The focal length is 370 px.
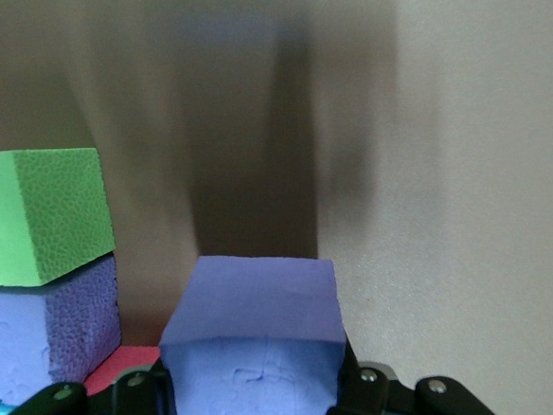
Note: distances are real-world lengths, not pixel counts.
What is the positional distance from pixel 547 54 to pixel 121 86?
0.734 ft

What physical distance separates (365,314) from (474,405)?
11.6 centimetres

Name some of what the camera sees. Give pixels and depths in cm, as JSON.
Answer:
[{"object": "purple block", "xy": [250, 341], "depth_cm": 11.6}]

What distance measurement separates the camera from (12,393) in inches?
6.99

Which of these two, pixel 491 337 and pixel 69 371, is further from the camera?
pixel 491 337

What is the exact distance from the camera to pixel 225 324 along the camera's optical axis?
0.402ft

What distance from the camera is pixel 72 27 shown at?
20.5 centimetres

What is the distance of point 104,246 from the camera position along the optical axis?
0.692 ft

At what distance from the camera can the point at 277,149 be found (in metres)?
0.202

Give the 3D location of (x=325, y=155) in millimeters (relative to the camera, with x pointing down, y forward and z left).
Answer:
(-28, 199, -27)

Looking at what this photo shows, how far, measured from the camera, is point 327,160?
19.9 centimetres

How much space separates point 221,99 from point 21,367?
164 mm

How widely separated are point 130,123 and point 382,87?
14.1 cm

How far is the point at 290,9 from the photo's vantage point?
18.8 centimetres

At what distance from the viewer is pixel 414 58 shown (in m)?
0.184

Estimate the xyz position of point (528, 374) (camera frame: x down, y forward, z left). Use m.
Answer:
(0.096, 0.205, -0.145)
